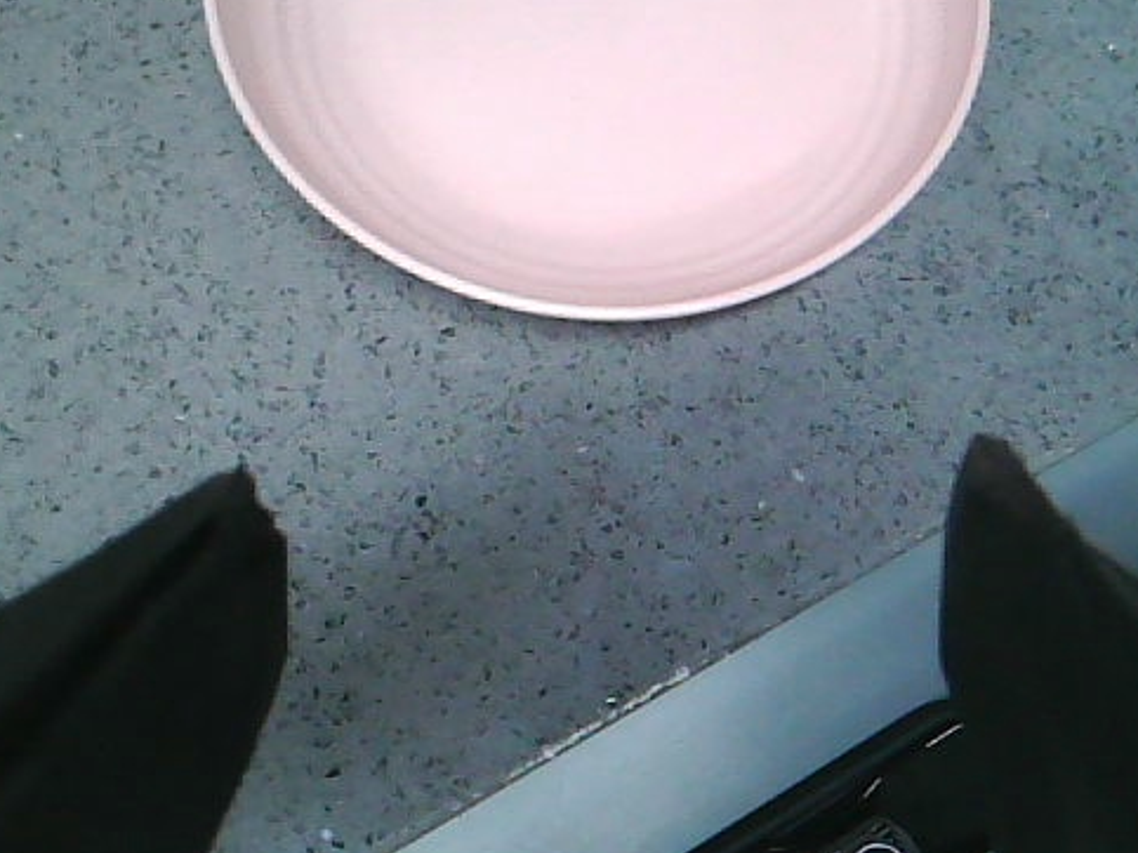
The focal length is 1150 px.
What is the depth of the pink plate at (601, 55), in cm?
28.1
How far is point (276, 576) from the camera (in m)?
0.108
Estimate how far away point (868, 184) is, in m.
0.293
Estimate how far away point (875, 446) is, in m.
0.283
